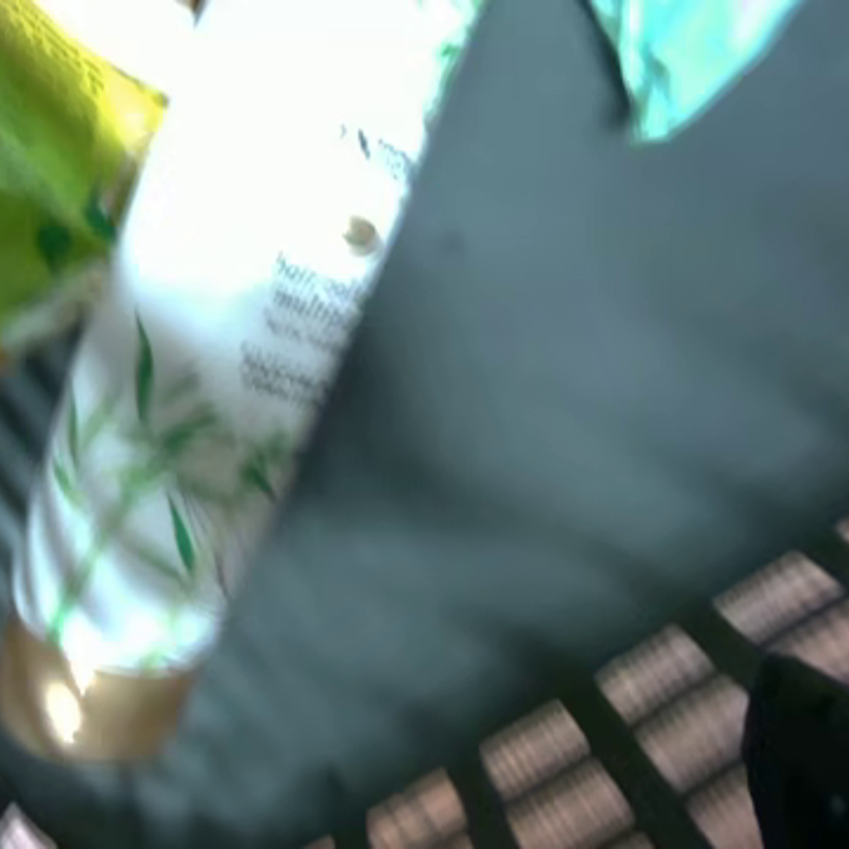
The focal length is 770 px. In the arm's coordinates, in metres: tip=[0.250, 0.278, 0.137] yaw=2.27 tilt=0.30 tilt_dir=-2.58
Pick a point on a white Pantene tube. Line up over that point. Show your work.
White Pantene tube: pixel (305, 97)
Where the gripper would land: (310, 483)
Offset right in the image: about -0.002 m
Offset up in the image: about 0.086 m
Image right, in the arm's axes = (cos(yaw), sin(yaw)) = (cos(2.27), sin(2.27)) = (-0.644, 0.765)
Image up, in the arm's axes = (-sin(yaw), cos(yaw)) = (-0.765, -0.644)
Move = offset right * image right + offset up * image up = -0.002 * (-0.644, 0.765) + 0.086 * (-0.765, -0.644) = (-0.065, -0.057) m
Goal = tip + move = (0.250, 0.278) + (-0.065, -0.057) = (0.185, 0.221) m
Distance to move = sqrt((-0.065)^2 + (-0.057)^2) = 0.086 m
Already lined up (within 0.02 m)? 0.086 >= 0.02, so no
